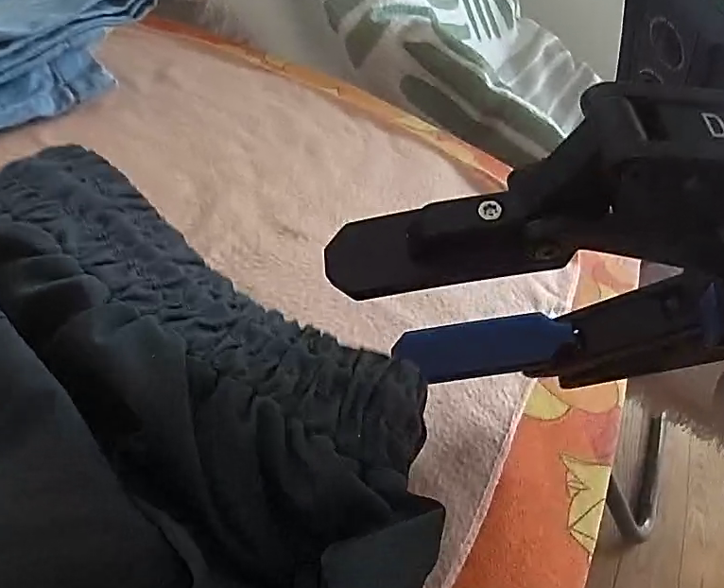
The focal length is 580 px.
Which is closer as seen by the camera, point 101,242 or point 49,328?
point 49,328

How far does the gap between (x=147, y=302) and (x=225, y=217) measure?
133 millimetres

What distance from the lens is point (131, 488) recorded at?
10.8 cm

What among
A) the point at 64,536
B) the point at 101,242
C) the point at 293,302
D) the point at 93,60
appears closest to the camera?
the point at 64,536

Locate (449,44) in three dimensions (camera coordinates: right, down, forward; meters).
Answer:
(0.077, -0.225, 0.481)

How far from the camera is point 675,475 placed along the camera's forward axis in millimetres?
819

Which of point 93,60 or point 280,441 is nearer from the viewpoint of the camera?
point 280,441

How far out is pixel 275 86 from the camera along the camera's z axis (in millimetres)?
417

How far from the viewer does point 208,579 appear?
9.7 centimetres

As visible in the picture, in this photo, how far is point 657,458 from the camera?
77.5 cm

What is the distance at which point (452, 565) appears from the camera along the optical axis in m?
0.158

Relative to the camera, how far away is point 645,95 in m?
0.089

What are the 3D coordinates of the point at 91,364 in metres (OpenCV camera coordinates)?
(-0.057, 0.013, 0.112)

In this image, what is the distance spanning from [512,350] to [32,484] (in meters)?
0.134

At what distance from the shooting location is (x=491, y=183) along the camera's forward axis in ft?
1.271

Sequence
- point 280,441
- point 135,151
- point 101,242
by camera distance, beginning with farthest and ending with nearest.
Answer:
point 135,151 → point 101,242 → point 280,441

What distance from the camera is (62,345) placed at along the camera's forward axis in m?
0.114

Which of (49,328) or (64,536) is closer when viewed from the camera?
(64,536)

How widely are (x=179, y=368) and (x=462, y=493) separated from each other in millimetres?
109

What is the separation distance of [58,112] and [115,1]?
10.2cm

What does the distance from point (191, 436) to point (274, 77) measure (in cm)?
38.4

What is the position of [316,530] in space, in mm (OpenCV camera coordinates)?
(-9, 46, 106)

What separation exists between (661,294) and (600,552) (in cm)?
63.3
